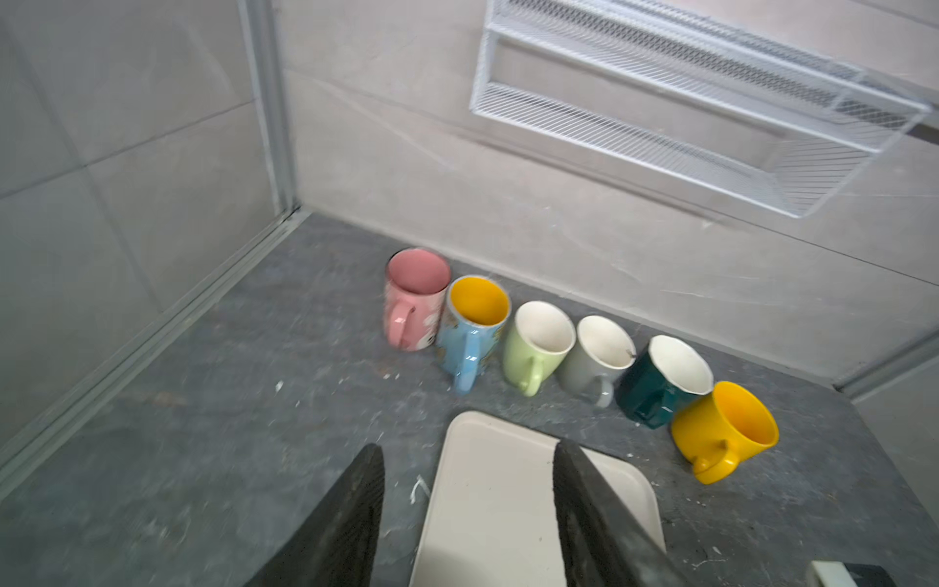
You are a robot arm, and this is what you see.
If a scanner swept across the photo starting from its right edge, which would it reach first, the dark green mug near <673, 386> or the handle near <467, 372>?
the dark green mug
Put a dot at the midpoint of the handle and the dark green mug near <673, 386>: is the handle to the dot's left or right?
left
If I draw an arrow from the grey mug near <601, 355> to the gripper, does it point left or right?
left
